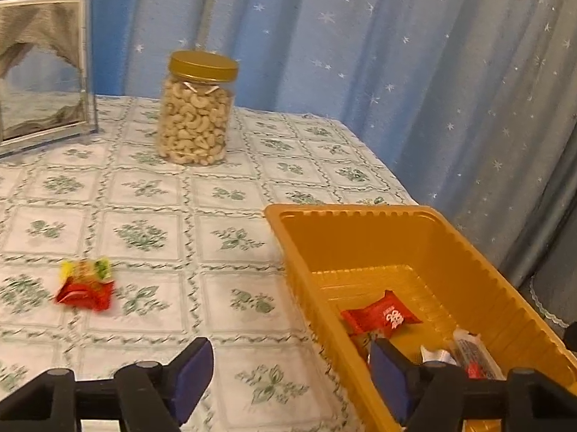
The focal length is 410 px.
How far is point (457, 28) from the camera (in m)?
0.82
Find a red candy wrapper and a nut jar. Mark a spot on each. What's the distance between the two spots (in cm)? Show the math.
Red candy wrapper: pixel (384, 316), depth: about 34.3 cm
Nut jar: pixel (198, 85), depth: about 47.3 cm
Difference in the image plane: about 32.7 cm
Depth difference = 47.3 - 34.3 = 13.0 cm
Total distance = sqrt(difference in the image plane^2 + depth difference^2) = sqrt(32.7^2 + 13.0^2) = 35.2 cm
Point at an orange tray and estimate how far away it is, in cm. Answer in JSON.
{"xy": [344, 255], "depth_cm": 41.4}
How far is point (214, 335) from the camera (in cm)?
31.3
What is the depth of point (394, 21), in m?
0.81
